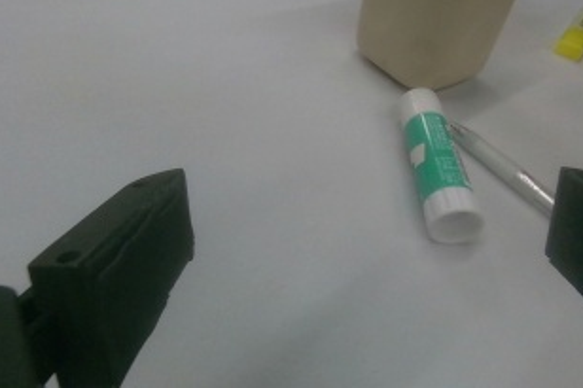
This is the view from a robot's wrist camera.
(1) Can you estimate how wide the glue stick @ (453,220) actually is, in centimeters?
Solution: 2.2
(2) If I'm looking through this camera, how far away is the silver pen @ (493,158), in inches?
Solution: 9.2
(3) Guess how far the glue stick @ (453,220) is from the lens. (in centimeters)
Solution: 18.2
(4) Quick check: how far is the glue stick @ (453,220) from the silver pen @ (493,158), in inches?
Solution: 2.8
